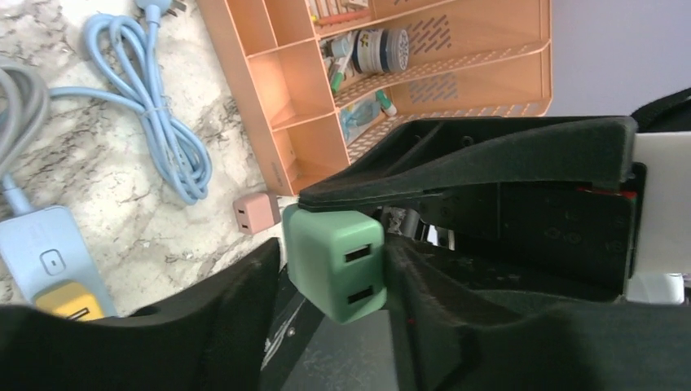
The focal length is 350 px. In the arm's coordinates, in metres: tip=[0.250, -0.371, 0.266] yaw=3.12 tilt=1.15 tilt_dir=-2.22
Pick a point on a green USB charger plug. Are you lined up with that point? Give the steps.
Green USB charger plug: at (334, 261)
Where the gripper would land, going straight down: (331, 243)
Offset right in the picture ~ -0.013 m
Offset up in the picture ~ -0.003 m
Picture right, in the arm's axes = (cos(yaw), sin(yaw)) = (cos(3.12), sin(3.12)) = (-1.000, 0.022)
Picture up, in the arm's axes = (-sin(yaw), cos(yaw)) = (-0.022, -1.000)
Move = offset right * picture right + offset up * picture up = -0.013 * (-1.000, 0.022) + (-0.003) * (-0.022, -1.000) = (0.013, 0.003) m
New position = tip + move = (0.250, -0.371) + (0.013, 0.003) = (0.263, -0.368) m
Distance to move = sqrt(0.013**2 + 0.003**2) = 0.013 m
Lined up (within 0.02 m)? 0.013 < 0.02, so yes
